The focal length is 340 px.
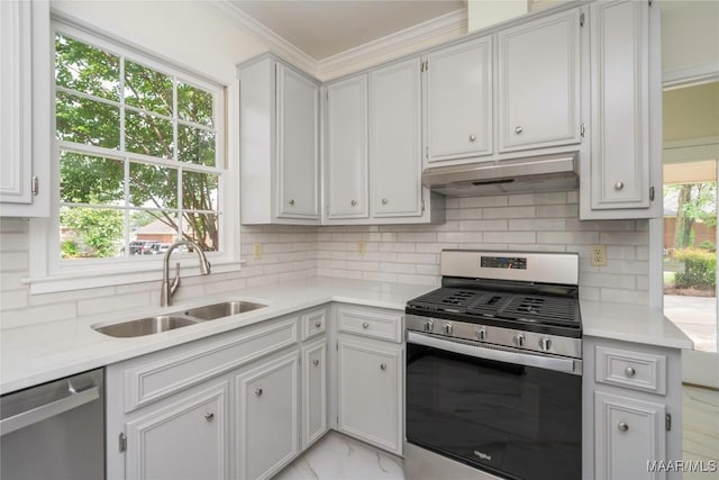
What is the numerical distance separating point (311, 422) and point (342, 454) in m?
0.28

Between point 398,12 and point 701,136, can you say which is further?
point 701,136

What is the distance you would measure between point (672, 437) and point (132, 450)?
202 centimetres

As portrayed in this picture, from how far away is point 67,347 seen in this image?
1192 mm

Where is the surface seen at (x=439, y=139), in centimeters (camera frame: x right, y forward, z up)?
(51, 213, 63)

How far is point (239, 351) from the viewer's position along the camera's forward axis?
1594 mm

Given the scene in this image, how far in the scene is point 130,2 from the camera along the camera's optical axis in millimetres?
1797

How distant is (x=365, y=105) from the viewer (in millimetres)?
2439

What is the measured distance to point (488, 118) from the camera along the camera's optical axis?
1961 millimetres

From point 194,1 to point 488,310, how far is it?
250cm

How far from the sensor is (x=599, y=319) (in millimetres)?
1533

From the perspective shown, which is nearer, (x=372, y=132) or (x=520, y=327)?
(x=520, y=327)

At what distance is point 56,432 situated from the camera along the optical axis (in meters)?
1.04

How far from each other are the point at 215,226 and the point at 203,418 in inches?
50.5

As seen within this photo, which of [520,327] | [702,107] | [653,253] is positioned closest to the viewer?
[520,327]

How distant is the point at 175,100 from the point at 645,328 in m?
2.71

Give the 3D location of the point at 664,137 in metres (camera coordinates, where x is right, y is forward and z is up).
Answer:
(2.92, 3.23, 0.98)

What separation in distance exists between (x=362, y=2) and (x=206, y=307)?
2.20 metres

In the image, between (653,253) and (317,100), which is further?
(317,100)

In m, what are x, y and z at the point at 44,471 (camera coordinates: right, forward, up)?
(-0.94, 1.01, -0.69)

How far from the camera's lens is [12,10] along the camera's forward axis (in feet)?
3.93

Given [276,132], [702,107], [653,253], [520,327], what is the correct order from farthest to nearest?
1. [702,107]
2. [276,132]
3. [653,253]
4. [520,327]

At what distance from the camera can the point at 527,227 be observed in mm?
2168
